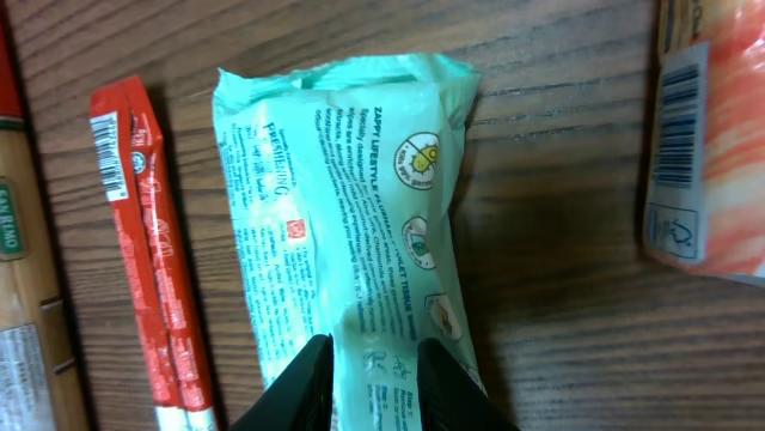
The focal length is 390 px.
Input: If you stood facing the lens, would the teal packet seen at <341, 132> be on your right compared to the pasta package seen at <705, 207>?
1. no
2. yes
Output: 2.
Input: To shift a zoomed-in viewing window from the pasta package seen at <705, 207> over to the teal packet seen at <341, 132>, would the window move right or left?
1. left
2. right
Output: 1.
